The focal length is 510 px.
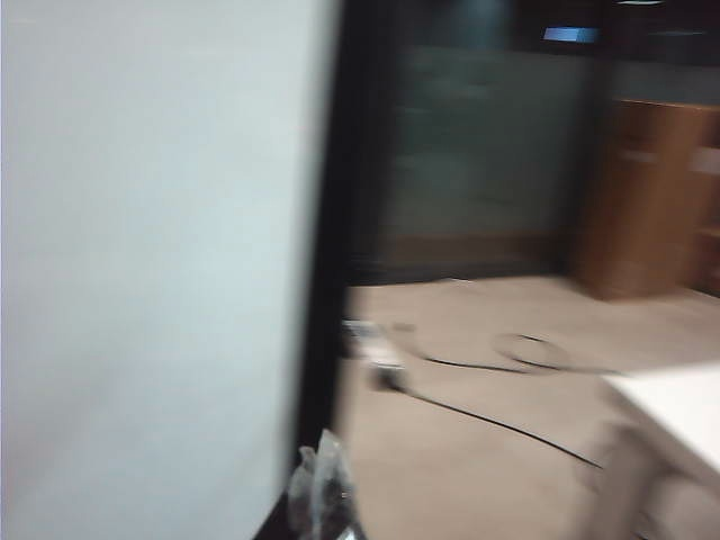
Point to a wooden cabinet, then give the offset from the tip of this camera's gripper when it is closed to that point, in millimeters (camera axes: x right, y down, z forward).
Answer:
[653, 197], offset (1333, -365, 2280)

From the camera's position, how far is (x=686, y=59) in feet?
8.447

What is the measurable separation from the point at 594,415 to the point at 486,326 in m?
0.645

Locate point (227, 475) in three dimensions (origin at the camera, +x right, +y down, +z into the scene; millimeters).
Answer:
(-96, 143, 355)

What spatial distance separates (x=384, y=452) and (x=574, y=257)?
1.782 m

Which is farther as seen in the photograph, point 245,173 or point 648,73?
point 648,73

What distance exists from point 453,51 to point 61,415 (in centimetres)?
227.0

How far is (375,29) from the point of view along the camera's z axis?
271 mm

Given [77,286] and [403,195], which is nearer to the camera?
[77,286]

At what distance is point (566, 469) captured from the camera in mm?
1434

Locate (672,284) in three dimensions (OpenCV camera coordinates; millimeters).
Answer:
(1572, 80, 2644)

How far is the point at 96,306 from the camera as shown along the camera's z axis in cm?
29.2

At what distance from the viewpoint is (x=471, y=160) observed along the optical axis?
2.471 meters

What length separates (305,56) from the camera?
0.905ft

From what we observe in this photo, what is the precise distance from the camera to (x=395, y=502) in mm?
1281

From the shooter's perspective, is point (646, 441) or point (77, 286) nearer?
point (77, 286)

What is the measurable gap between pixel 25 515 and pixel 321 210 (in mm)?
268

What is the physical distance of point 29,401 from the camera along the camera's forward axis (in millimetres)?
299
